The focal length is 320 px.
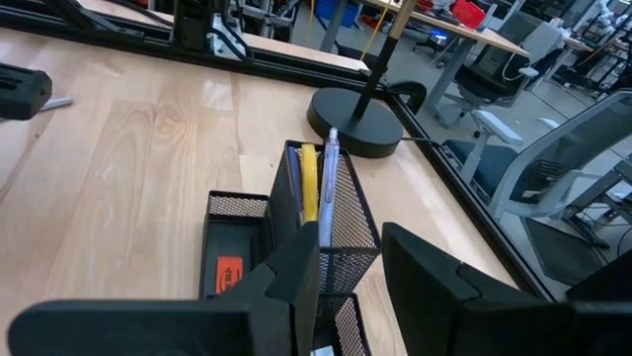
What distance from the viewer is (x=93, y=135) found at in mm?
319

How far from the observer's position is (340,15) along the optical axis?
2.392 metres

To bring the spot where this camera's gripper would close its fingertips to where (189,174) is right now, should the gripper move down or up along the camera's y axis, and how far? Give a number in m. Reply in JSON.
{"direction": "up", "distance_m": 0.023}

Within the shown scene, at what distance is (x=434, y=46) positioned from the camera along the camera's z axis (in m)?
4.118

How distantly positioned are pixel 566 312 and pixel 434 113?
10.113 ft

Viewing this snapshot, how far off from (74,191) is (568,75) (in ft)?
20.151

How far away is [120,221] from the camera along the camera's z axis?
262 mm

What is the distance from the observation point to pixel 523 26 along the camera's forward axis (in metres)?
2.713

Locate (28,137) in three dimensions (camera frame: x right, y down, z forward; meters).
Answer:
(-0.269, -0.038, 0.292)

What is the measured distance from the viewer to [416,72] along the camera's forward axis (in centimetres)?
342.4

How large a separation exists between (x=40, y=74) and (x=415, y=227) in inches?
14.98

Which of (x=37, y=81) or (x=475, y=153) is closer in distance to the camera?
(x=37, y=81)

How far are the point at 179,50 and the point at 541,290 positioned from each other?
1.852 ft

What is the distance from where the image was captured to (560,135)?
1.196 metres

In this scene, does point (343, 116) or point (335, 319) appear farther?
point (343, 116)

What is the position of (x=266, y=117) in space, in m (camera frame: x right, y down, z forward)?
(-0.072, -0.087, 0.446)

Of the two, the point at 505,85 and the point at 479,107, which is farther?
the point at 479,107

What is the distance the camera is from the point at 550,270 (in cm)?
172.8

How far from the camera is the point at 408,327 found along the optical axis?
0.268ft

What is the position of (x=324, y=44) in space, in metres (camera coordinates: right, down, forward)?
(0.054, -1.072, 2.539)

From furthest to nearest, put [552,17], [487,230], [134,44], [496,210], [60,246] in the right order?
[552,17] → [496,210] → [134,44] → [487,230] → [60,246]

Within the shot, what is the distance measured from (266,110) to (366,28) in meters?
3.656

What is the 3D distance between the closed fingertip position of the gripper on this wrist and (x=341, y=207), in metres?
0.134

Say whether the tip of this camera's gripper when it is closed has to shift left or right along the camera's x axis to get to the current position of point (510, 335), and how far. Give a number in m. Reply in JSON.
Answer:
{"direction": "right", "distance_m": 0.017}

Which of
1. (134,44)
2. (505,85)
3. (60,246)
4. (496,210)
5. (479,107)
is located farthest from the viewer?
(479,107)

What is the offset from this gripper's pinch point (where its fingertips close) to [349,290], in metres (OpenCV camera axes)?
(0.011, 0.058, 0.110)

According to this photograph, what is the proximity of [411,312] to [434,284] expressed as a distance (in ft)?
0.055
